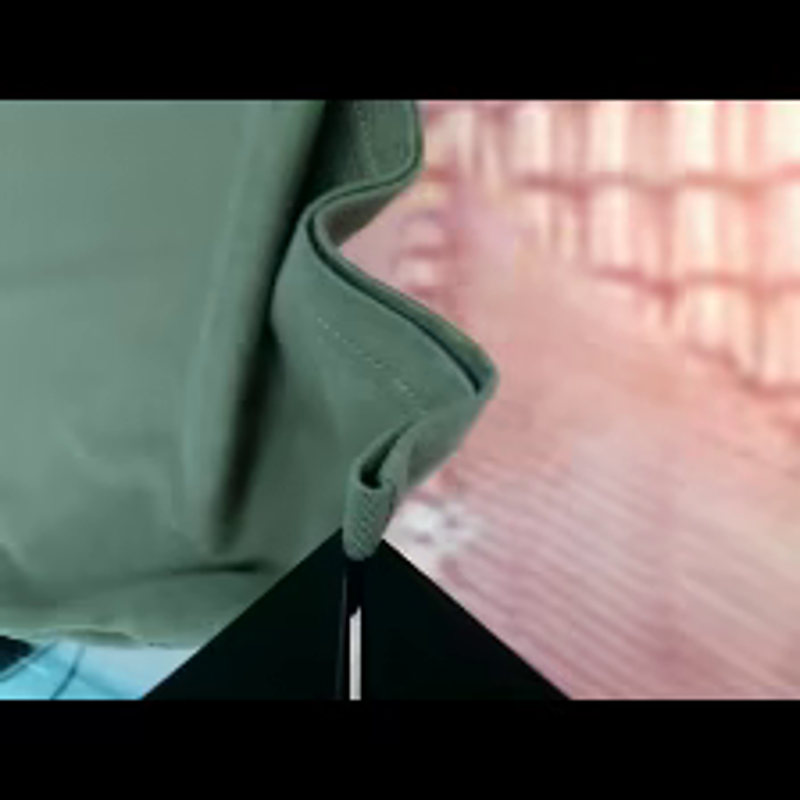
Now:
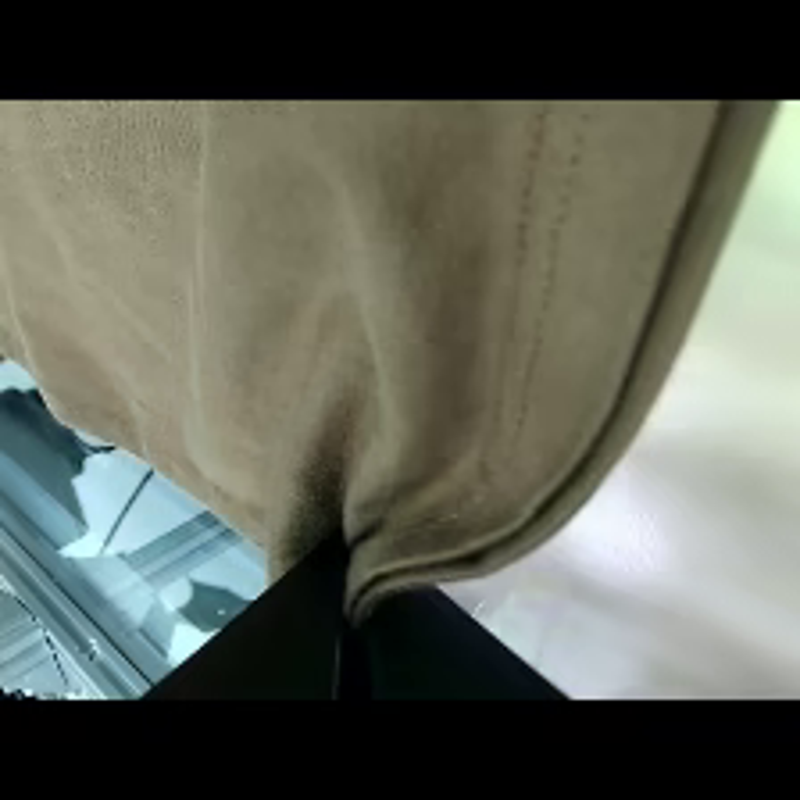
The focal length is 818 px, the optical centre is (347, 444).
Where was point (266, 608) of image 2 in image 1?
on the gripper
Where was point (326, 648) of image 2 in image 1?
on the gripper
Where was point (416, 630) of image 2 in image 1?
on the gripper
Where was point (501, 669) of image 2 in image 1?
on the gripper
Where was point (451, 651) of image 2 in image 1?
on the gripper
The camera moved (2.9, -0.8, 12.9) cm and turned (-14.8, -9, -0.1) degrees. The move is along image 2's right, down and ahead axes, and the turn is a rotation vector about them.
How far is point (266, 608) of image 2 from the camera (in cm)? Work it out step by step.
Match in image 1: it moves with the camera, so can't triangulate
Depth by eye ≈ 12.4 cm
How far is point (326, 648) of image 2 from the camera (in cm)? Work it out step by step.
Match in image 1: it moves with the camera, so can't triangulate
Depth by eye ≈ 11.5 cm
